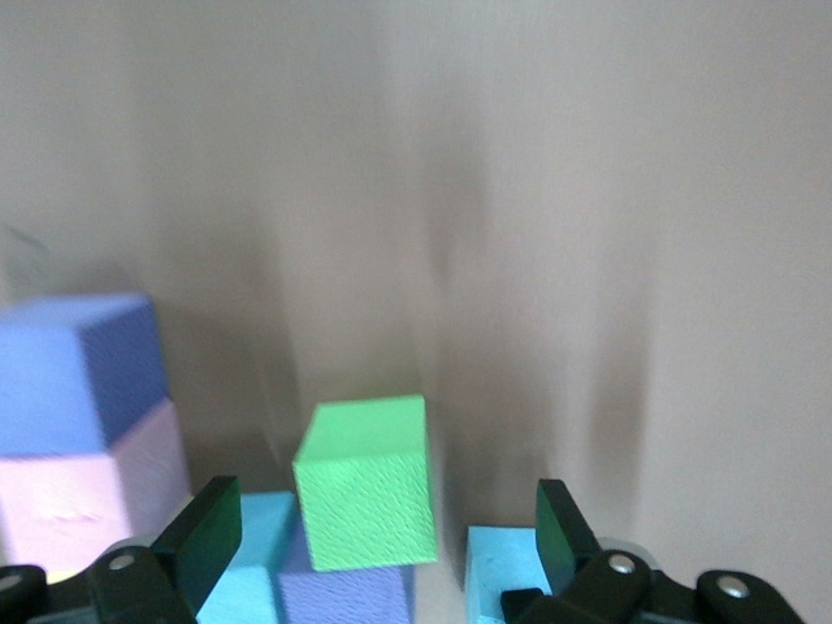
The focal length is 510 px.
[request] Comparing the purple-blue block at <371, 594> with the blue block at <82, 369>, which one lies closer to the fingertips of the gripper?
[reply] purple-blue block
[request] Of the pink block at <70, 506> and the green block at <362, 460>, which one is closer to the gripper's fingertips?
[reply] green block
